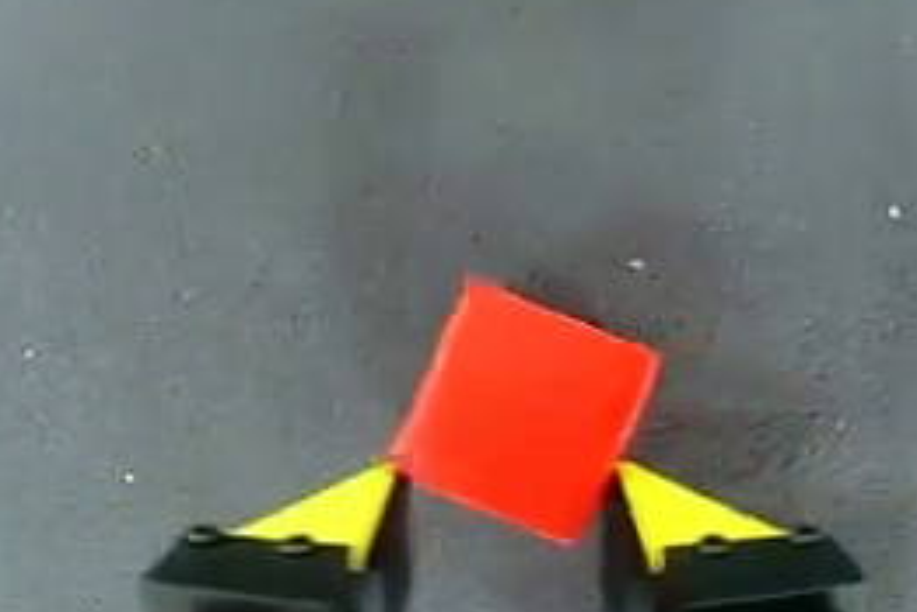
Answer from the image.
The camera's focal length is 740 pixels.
Q: How wide is the red cube at pixel column 530, row 396, for grasping purposes (centimetres)?
A: 2.8 cm
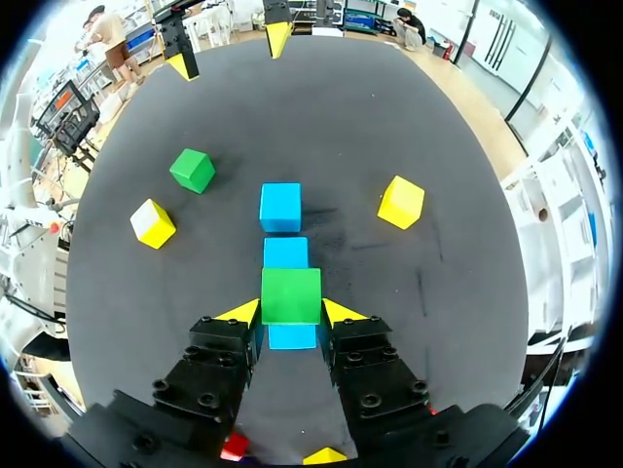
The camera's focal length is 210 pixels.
Q: How wide is the green cube at pixel column 290, row 290, for grasping purposes (centimetres)?
A: 3.1 cm
